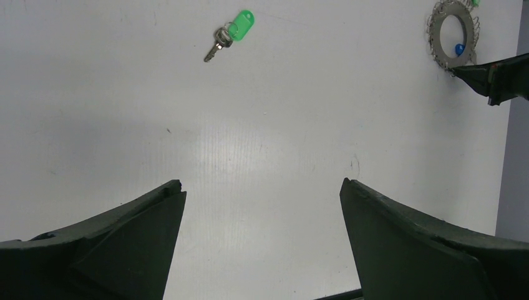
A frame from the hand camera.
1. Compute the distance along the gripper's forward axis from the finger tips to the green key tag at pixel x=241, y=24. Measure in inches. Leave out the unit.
11.2
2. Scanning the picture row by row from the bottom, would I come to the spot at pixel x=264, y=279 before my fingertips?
yes
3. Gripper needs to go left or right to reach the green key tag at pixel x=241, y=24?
left
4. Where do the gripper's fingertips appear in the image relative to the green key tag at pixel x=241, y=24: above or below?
below
